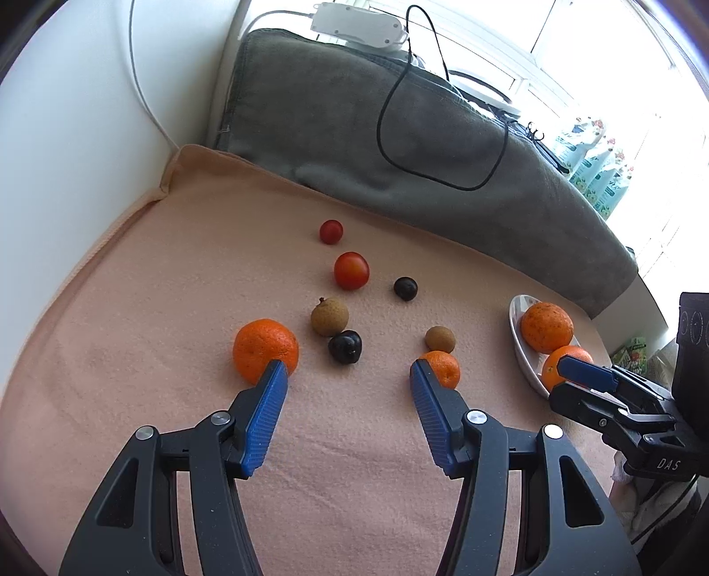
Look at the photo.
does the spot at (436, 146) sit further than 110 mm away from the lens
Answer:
yes
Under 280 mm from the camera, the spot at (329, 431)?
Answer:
yes
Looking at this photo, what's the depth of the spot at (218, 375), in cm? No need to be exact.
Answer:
15 cm
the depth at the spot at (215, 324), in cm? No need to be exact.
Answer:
17 cm
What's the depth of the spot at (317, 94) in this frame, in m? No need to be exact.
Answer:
0.25 m
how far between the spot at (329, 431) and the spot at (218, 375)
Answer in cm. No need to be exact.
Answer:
8 cm
